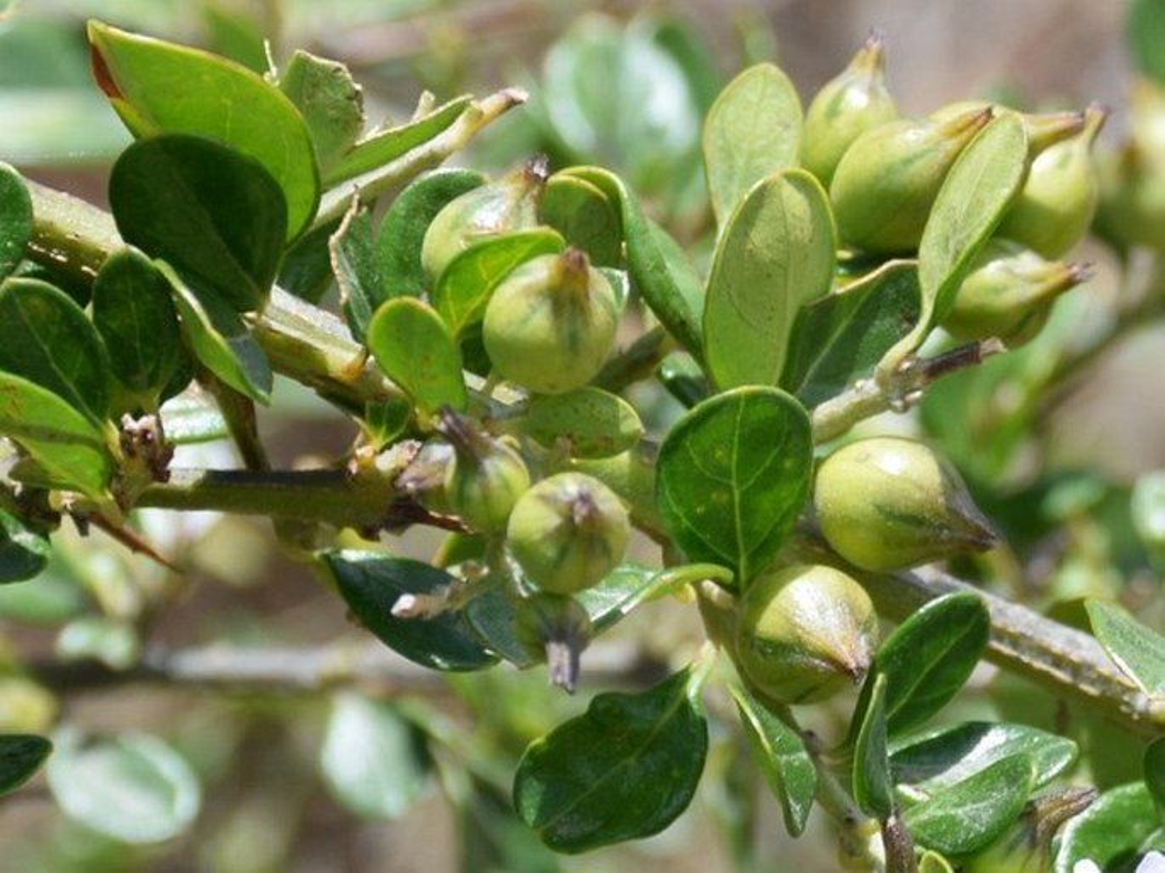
The depth of the young leaf seen at <210, 111> is twenty centimetres.
The z-distance from the camera to the unripe green fruit seen at <895, 506> is twenty centimetres.
Looking through the camera, the spot at <883, 172> is about twenty-one centimetres away.
The spot at <931, 644> appears at a camera distance of twenty centimetres.
A string stretched from the young leaf seen at <210, 111> to the unripe green fruit seen at <895, 506> would measure six centimetres.
Going straight from the spot at <944, 656> to the spot at <883, 172> covers four centimetres.
The distance from the camera to the spot at <944, 656> comes out to twenty-one centimetres.
In this image, the depth of the spot at <262, 245> is roughly twenty centimetres.
